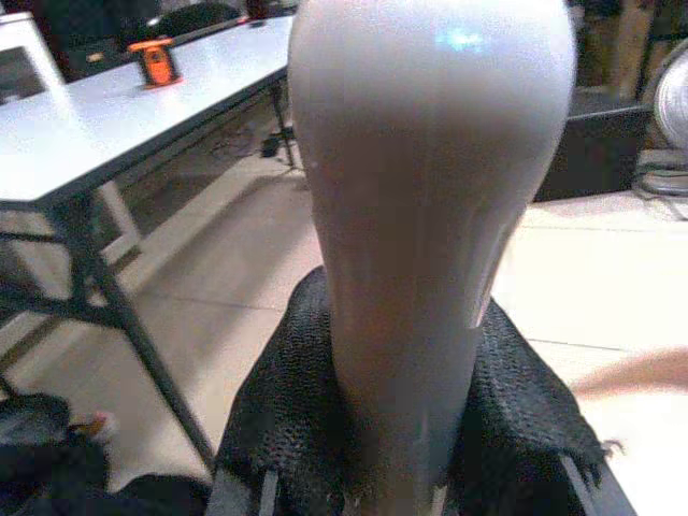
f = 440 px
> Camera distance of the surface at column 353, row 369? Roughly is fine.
The depth is 0.06 metres.
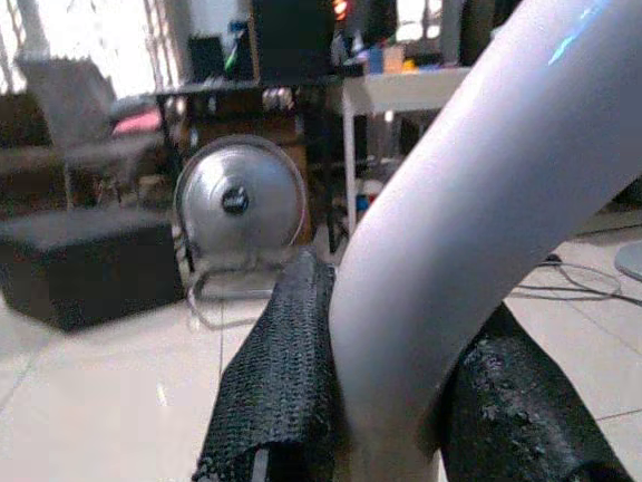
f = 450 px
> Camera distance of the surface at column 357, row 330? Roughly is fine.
The depth is 0.07 metres.
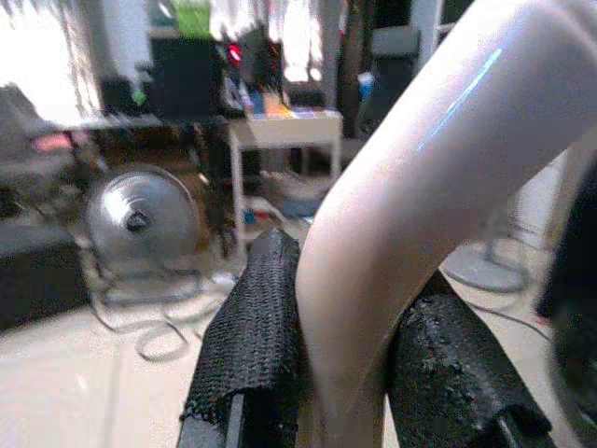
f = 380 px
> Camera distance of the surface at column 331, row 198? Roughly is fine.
The depth is 0.07 metres.
